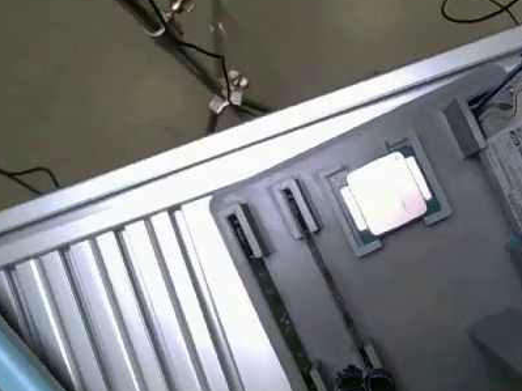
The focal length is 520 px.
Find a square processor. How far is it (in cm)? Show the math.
Position in the image: (383, 198)
Edges: (350, 211), (423, 176)
Size in the image = sqrt((423 - 350)^2 + (211 - 176)^2) = 81 px
Real size: about 4.9 cm
Distance from the camera = focal length * real size / size in the image = 520 * 4.9 / 81 = 31.5 cm
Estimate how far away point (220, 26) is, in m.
1.20
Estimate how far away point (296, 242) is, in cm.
32.5
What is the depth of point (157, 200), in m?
0.34
